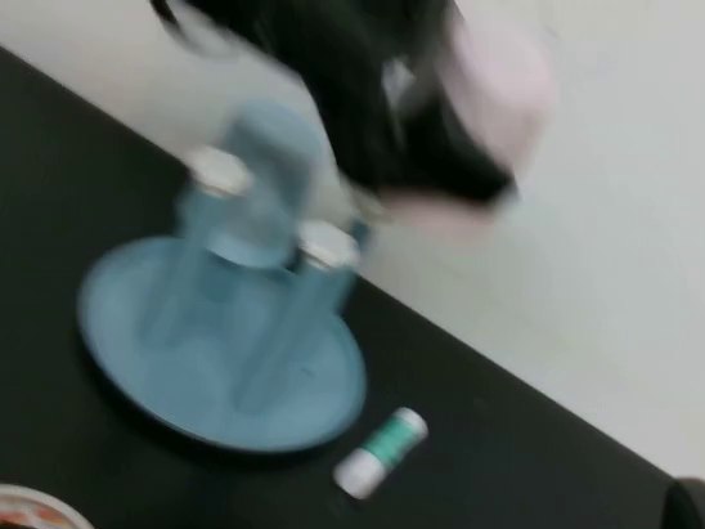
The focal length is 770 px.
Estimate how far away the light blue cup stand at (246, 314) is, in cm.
49.4
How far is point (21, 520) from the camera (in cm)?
35.5
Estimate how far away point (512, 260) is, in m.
0.581
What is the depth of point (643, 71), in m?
0.484
